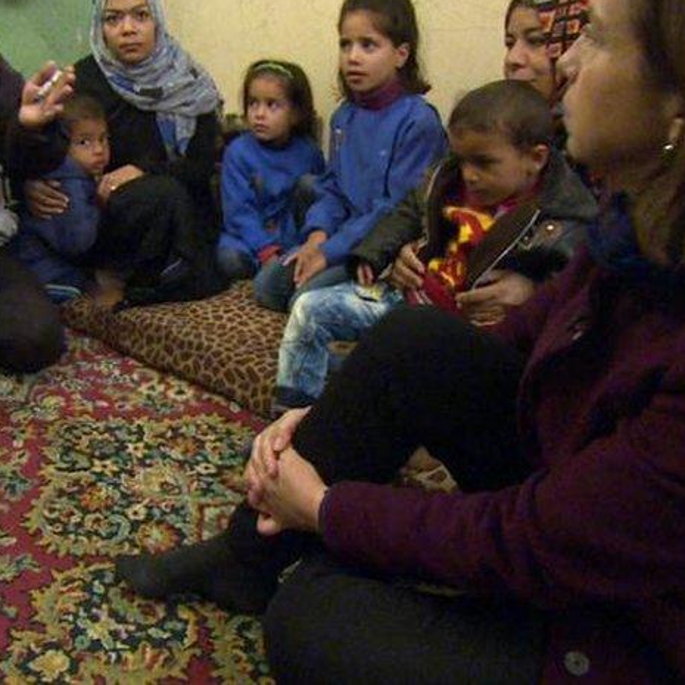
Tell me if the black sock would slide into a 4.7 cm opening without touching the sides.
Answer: no
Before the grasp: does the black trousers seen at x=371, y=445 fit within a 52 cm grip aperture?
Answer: yes
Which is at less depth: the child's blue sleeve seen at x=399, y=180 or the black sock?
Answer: the black sock
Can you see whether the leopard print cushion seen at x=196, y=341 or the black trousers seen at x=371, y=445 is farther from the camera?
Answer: the leopard print cushion
